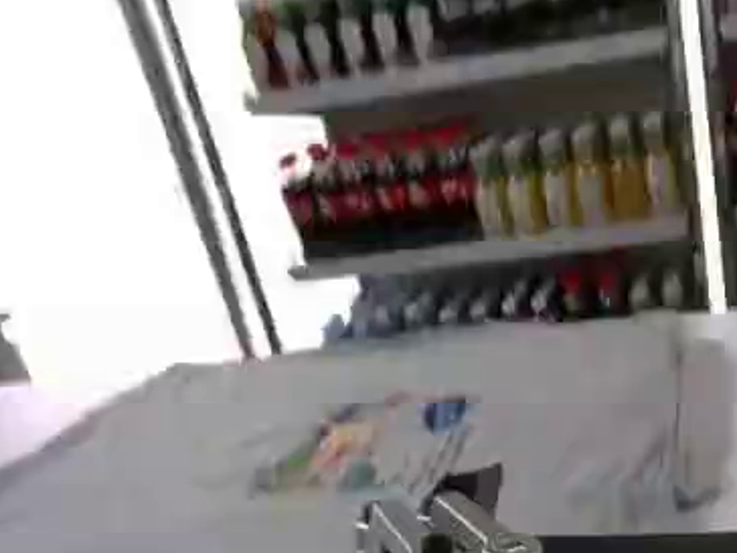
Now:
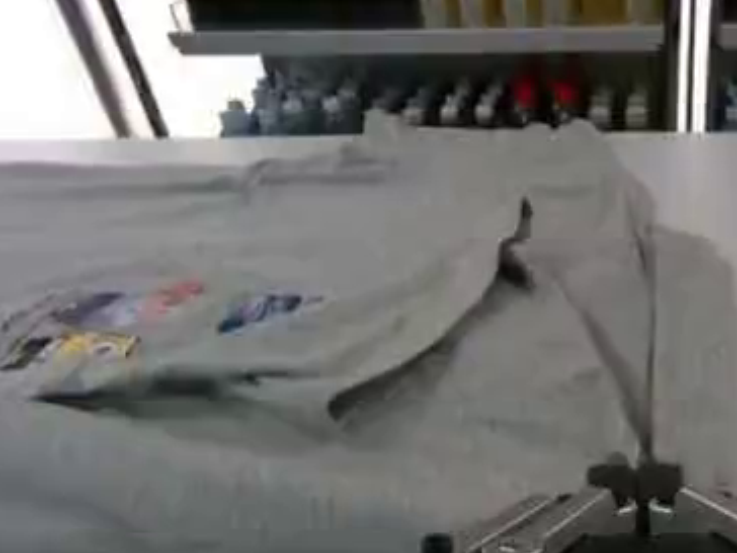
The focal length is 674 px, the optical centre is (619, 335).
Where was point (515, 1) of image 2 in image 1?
[558, 212]
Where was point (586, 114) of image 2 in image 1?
[627, 297]
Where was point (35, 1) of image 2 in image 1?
[189, 252]
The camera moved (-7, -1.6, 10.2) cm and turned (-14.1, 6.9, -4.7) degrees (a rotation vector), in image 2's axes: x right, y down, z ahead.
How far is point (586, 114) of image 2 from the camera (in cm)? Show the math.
Same point in image 1: (627, 297)
Lens distortion: small
With the camera's turn undone = (627, 297) rotated by (14.1, -6.9, 4.7) degrees = (554, 121)
Parallax in x = 554 - 586 = -32 px
Pixels from centre = 554 - 619 = -65 px
Depth = (focal length × move right - pixels from centre × move ahead) / parallax = (674 × (-7) - (-65) × 10.2) / (-32) = (-4718 - (-663)) / (-32) = -4055 / (-32) = 126.7 cm
